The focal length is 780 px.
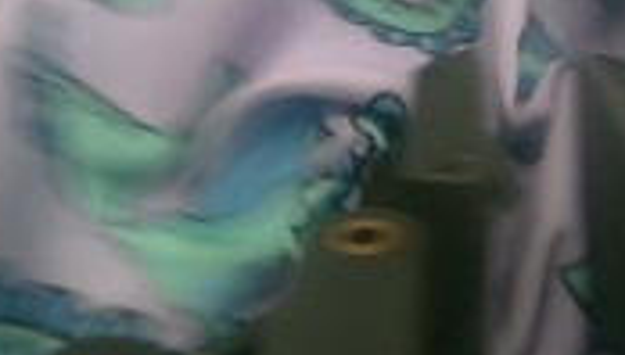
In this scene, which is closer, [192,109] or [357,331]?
[357,331]

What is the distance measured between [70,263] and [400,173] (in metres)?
0.042

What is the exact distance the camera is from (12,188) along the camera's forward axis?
0.327ft

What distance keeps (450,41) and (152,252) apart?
4.6 cm

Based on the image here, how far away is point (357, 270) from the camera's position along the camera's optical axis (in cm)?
6.9

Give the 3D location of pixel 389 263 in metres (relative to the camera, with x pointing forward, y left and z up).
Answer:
(0.069, -0.007, -0.007)

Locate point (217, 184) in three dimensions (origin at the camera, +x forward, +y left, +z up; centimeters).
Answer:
(10.0, 1.1, -0.1)

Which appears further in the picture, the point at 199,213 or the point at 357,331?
the point at 199,213

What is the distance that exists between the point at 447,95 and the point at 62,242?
4.8cm

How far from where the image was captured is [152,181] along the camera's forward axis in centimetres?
10.1

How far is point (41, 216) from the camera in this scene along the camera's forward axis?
0.325ft

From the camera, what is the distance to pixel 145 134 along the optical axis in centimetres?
10.2

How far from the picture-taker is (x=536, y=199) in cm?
9.2

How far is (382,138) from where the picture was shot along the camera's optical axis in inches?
3.89

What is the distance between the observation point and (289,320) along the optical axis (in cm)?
6.5

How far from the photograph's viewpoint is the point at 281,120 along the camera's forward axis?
0.101 metres

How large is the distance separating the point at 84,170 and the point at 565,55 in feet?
0.208

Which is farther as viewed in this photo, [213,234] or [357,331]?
[213,234]

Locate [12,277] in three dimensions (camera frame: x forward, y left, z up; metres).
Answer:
(0.096, 0.033, -0.011)
